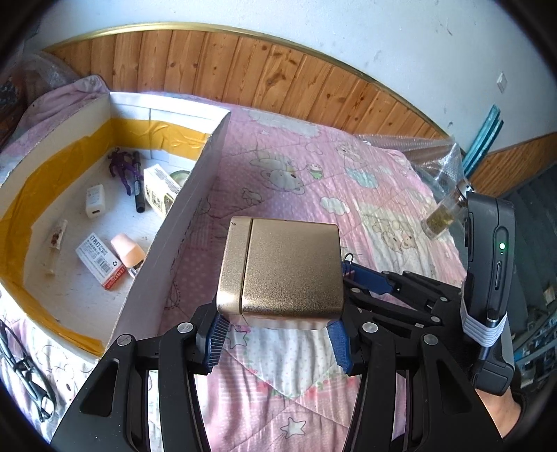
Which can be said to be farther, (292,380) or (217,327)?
(292,380)

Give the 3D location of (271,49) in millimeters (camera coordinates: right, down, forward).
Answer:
(-13, -483, 421)

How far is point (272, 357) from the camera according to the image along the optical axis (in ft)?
0.672

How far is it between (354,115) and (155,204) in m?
0.660

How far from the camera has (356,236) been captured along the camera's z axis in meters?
0.365

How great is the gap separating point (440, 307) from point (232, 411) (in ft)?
0.678

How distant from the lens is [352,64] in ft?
1.537

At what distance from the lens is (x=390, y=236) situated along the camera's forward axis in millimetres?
403

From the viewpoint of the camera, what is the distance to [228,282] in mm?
85

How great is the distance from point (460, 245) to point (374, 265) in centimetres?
49.6

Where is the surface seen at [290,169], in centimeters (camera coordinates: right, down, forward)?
(2.9, -12.4, 42.0)

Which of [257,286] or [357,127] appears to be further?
[357,127]

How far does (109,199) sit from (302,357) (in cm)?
33.5

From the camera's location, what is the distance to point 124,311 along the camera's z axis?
0.092 m

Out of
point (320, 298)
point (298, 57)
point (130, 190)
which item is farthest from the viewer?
point (298, 57)

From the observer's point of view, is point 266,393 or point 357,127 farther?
point 357,127

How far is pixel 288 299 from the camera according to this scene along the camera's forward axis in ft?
0.268

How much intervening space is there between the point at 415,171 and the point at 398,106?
28.7 centimetres

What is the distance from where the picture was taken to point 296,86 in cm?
52.4

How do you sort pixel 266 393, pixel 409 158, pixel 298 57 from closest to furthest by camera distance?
pixel 266 393 → pixel 298 57 → pixel 409 158

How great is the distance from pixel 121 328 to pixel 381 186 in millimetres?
593

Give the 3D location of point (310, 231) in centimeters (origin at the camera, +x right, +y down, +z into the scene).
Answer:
(1.6, 0.0, 9.8)

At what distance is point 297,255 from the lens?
0.091m
